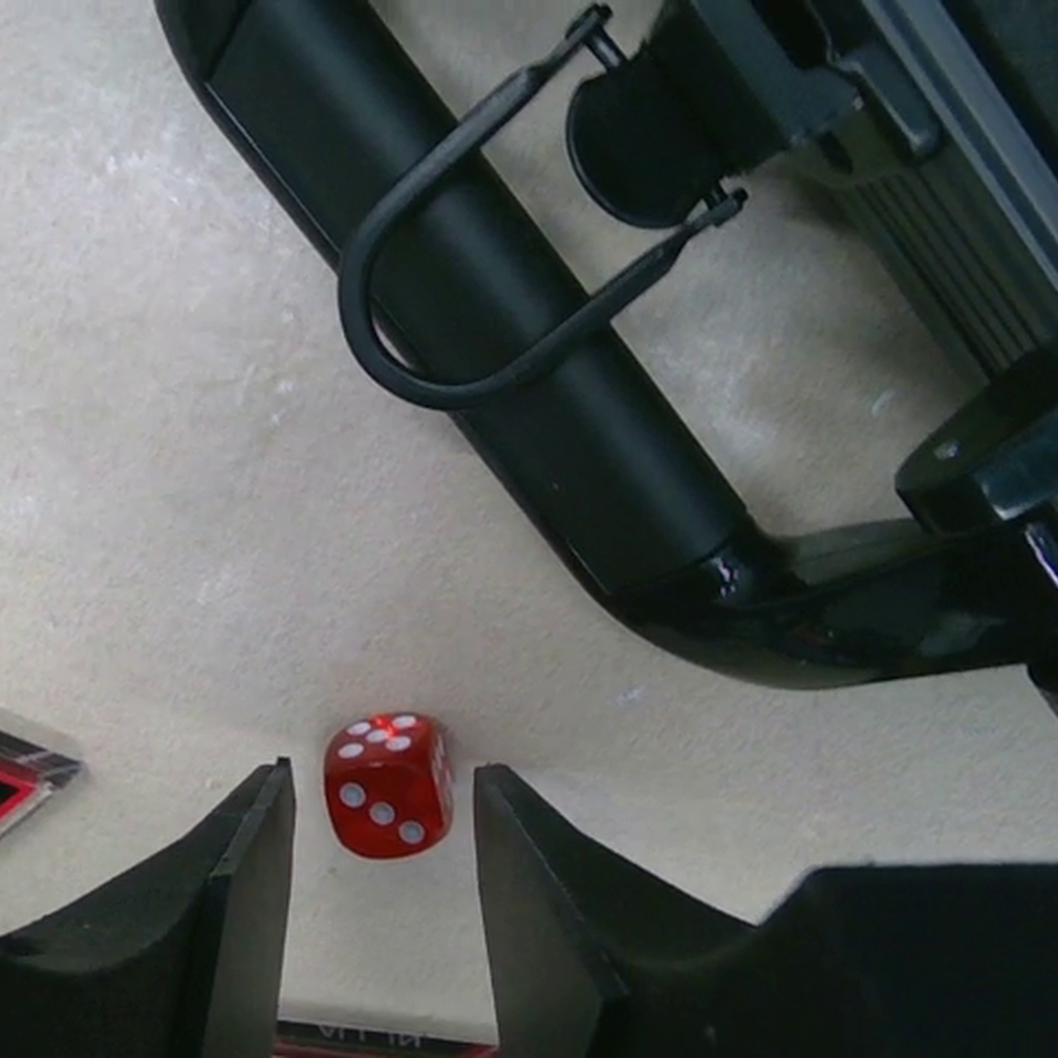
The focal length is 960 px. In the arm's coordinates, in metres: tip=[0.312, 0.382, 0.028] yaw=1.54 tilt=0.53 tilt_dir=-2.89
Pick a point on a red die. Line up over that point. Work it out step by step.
Red die: at (384, 761)
Going straight down, the gripper lands at: (383, 774)
Error right in the image ~ 0.000 m
Error up in the image ~ 0.002 m
Image right, in the arm's axes = (cos(yaw), sin(yaw)) = (cos(1.54), sin(1.54)) = (0.031, 1.000)
Image up, in the arm's axes = (-sin(yaw), cos(yaw)) = (-1.000, 0.031)
Move = error right * image right + error up * image up = 0.000 * (0.031, 1.000) + 0.002 * (-1.000, 0.031) = (-0.002, 0.000) m
New position = tip + move = (0.312, 0.382) + (-0.002, 0.000) = (0.310, 0.382) m
Length of the move = sqrt((-0.002)**2 + 0.000**2) = 0.002 m
Lined up already (within 0.02 m)? 0.002 < 0.02, so yes
